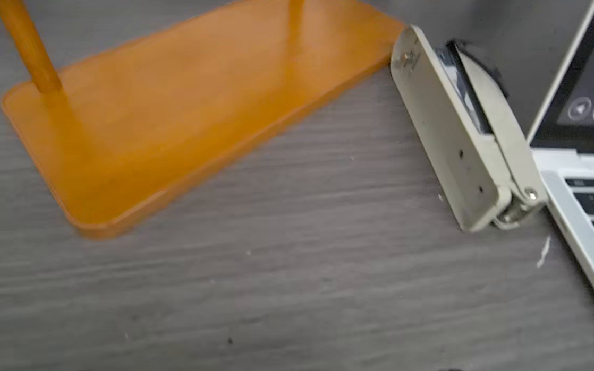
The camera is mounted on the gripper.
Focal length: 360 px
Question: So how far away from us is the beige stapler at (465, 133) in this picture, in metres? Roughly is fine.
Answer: 0.20

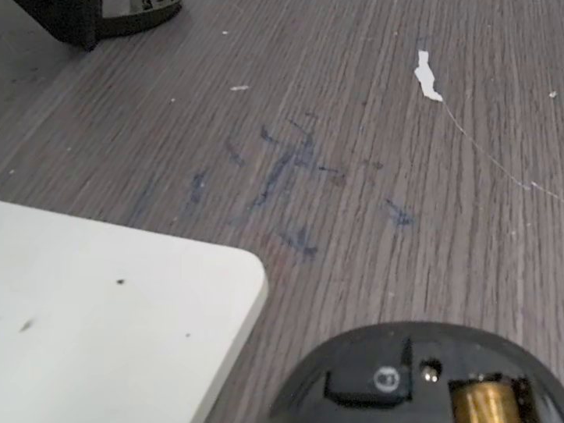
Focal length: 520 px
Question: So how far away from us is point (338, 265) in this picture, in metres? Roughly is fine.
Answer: 0.15

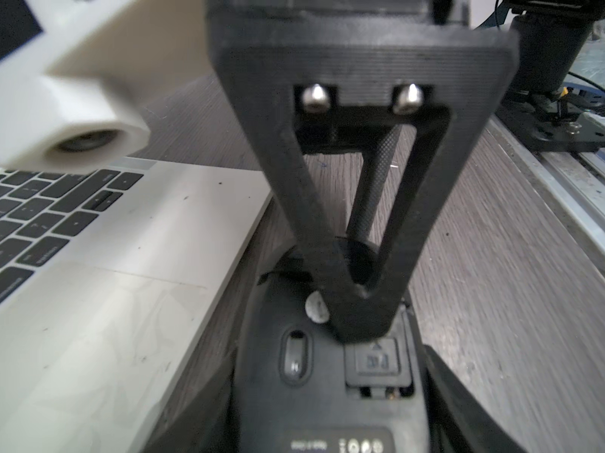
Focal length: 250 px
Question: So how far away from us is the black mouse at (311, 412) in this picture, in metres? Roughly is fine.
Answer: 0.07

